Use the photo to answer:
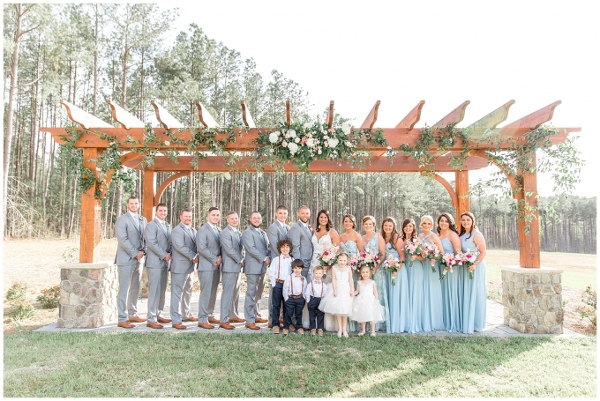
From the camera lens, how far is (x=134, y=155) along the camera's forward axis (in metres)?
6.13

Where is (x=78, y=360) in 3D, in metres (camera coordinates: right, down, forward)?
(-2.59, 1.87, 4.43)

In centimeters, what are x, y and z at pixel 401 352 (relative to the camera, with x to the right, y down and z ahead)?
(126, 188, 467)

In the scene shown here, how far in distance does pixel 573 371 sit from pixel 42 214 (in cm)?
2351

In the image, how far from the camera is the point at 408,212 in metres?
32.6

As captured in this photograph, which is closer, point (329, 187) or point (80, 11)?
point (80, 11)

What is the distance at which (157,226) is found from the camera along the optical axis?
6062 mm

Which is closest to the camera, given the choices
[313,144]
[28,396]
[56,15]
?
[28,396]

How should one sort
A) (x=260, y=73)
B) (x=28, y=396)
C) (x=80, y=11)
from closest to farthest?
1. (x=28, y=396)
2. (x=80, y=11)
3. (x=260, y=73)

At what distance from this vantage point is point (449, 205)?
113 ft

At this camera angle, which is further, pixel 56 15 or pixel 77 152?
pixel 56 15

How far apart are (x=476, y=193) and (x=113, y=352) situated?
5.61 metres

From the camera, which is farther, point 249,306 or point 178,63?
point 178,63

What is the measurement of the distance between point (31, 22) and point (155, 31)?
444cm

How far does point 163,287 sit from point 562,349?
5.78 meters

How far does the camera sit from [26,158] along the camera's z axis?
2297 cm

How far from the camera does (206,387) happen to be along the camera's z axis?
12.0 feet

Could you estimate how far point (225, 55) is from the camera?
1817cm

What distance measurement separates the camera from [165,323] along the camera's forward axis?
6074 millimetres

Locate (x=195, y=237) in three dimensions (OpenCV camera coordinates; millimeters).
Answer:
(-1729, 613, 6250)

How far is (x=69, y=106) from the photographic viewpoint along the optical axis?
530 cm

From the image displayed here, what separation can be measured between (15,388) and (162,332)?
199 centimetres

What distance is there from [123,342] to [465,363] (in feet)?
14.1
